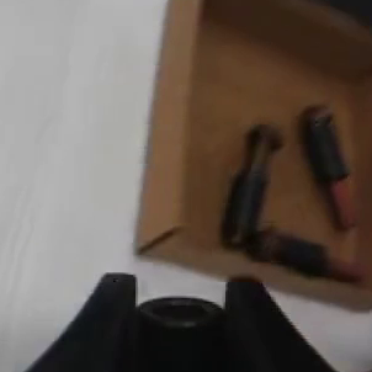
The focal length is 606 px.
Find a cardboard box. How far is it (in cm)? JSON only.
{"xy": [166, 109], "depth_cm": 30.1}
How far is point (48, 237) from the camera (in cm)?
27.7
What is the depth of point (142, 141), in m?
0.32
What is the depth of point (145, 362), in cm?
10.6
